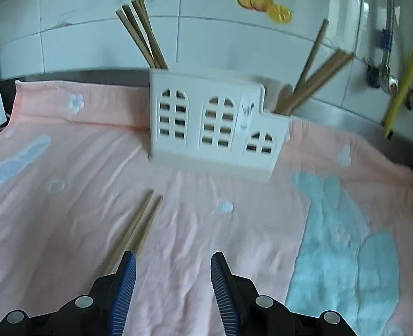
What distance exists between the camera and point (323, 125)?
1.321ft

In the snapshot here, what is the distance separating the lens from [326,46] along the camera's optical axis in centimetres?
35.2

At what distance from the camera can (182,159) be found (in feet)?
1.122

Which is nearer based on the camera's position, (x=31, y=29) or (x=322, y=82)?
(x=322, y=82)

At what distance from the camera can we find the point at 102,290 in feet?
0.248

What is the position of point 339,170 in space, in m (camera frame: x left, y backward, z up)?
(-0.270, -0.419, 0.004)

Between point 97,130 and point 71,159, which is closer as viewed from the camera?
point 71,159

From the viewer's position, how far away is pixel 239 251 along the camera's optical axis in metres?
0.236

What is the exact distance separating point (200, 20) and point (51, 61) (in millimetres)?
350

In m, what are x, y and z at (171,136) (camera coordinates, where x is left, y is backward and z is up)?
(0.047, -0.327, 0.044)

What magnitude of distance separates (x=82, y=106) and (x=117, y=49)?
14.2 centimetres

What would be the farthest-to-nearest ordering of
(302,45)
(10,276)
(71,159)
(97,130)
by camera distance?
(97,130) > (302,45) > (71,159) > (10,276)

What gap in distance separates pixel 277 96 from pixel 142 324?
33.3 cm

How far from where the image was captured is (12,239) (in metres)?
0.190

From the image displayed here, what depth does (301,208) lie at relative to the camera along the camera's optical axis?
12.29 inches

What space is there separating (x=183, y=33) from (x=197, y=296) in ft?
1.357

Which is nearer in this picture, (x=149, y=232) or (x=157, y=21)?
(x=149, y=232)

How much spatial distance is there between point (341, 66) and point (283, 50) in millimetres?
193

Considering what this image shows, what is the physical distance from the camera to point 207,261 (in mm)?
220

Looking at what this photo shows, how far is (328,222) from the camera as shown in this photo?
296 mm

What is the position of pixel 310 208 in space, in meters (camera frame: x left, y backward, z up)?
(-0.153, -0.317, -0.053)

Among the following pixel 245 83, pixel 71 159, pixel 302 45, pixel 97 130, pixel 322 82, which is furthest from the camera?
pixel 97 130

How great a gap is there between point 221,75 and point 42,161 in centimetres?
31.5
